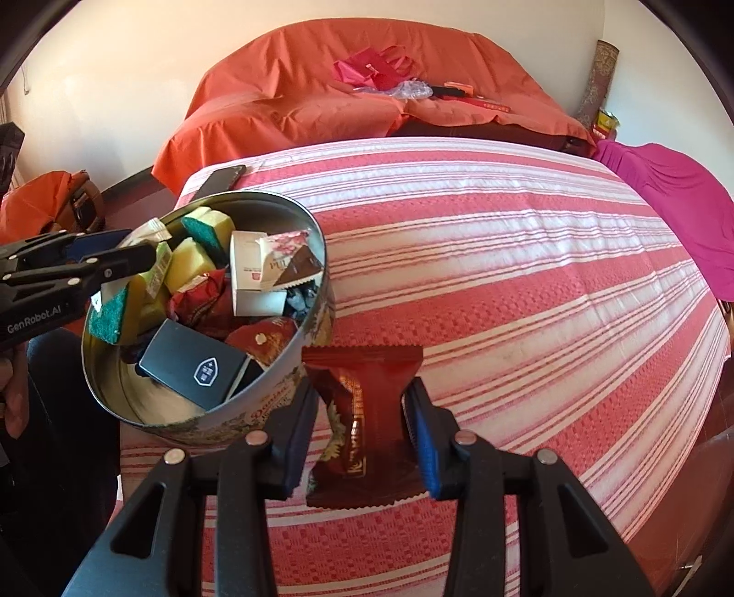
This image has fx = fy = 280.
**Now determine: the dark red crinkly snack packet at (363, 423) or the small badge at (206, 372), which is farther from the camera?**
small badge

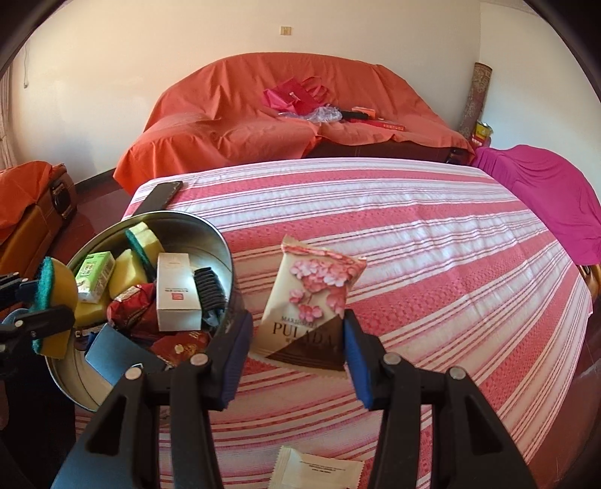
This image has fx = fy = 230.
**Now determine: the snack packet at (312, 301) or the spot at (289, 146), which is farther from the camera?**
spot at (289, 146)

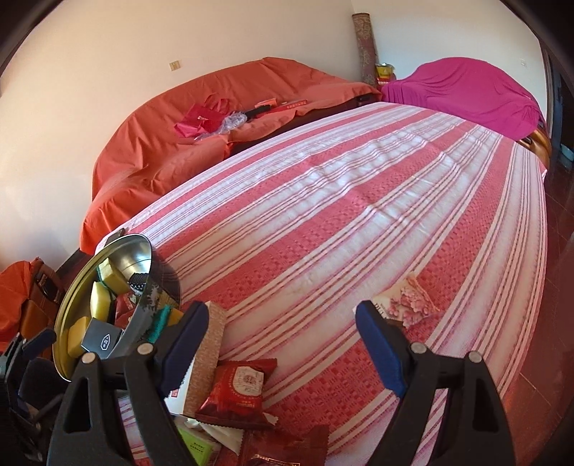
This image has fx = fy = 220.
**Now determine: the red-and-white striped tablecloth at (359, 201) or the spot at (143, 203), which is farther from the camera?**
spot at (143, 203)

